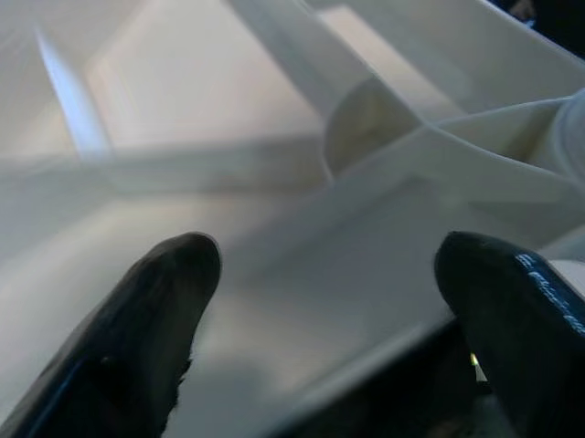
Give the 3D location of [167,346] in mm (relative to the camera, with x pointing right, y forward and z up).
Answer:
(-25, 70, -25)

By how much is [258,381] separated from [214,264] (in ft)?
0.131

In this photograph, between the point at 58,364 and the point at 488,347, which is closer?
the point at 58,364

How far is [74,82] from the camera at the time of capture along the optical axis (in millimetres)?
200

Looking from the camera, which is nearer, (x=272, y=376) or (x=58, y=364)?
(x=58, y=364)

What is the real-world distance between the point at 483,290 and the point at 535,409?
2.3cm

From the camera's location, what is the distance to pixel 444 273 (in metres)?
0.097

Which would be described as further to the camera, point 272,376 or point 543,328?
point 272,376

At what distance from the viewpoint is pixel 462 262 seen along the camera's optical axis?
8.8cm

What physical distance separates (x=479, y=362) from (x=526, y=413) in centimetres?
1.5

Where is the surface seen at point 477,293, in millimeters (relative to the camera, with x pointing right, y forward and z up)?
(40, 82, -17)

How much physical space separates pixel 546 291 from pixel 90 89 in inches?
8.60

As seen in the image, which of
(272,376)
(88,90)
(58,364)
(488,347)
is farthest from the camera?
(88,90)

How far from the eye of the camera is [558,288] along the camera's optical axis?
0.213ft

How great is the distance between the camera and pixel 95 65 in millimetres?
205

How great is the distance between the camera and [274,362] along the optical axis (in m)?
0.114

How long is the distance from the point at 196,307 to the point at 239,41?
0.516ft

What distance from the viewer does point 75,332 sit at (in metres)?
0.061

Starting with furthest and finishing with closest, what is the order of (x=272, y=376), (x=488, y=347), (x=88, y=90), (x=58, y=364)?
(x=88, y=90)
(x=272, y=376)
(x=488, y=347)
(x=58, y=364)

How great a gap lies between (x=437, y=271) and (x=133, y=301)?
2.98 inches

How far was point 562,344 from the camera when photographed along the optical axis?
59 millimetres

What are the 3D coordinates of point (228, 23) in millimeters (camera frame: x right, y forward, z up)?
(-38, 202, 105)

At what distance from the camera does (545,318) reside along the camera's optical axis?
62mm
